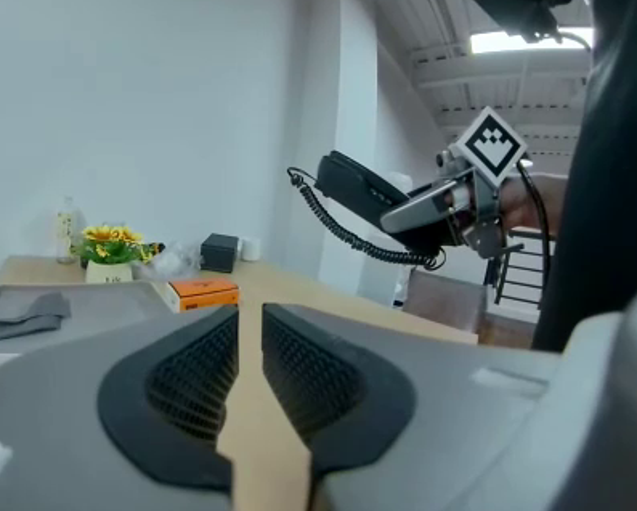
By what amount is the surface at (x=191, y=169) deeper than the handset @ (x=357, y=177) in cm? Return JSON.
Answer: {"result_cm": 55.8}
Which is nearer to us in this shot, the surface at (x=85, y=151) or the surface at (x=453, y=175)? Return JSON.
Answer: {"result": "surface at (x=453, y=175)"}
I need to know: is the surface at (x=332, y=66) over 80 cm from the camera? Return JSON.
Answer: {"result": true}
